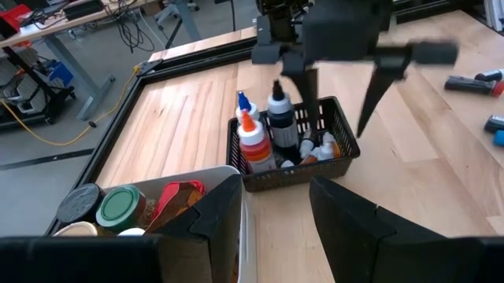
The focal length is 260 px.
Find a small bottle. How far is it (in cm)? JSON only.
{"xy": [256, 148], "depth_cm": 28.6}
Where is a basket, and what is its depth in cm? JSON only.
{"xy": [284, 177], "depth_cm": 30.9}
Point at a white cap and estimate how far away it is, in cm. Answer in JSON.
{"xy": [326, 154], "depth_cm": 30.6}
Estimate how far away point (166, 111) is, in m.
0.533
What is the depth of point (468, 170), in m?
0.288
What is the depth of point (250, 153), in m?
0.290
